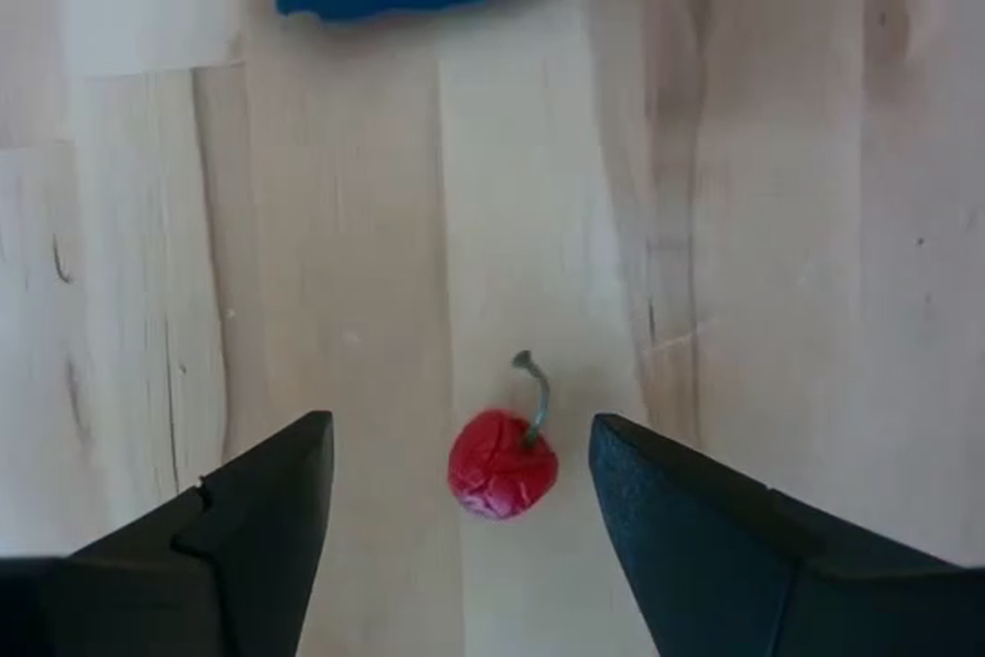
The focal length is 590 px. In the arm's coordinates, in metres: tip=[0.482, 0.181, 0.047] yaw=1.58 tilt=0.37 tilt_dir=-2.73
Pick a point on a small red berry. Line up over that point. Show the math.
Small red berry: at (504, 464)
Where the gripper would land: (472, 416)
Error right in the image ≈ 0.008 m
Error up in the image ≈ -0.009 m
Image right, in the arm's axes = (cos(yaw), sin(yaw)) = (cos(1.58), sin(1.58)) = (-0.009, 1.000)
Image up, in the arm's axes = (-sin(yaw), cos(yaw)) = (-1.000, -0.009)
Move = error right × image right + error up × image up = 0.008 × (-0.009, 1.000) + (-0.009) × (-1.000, -0.009) = (0.009, 0.008) m
Goal = tip + move = (0.482, 0.181) + (0.009, 0.008) = (0.491, 0.189) m
Distance to move = √(0.009² + 0.008²) = 0.012 m
Lined up to begin with (within 0.02 m)? 0.012 < 0.02, so yes
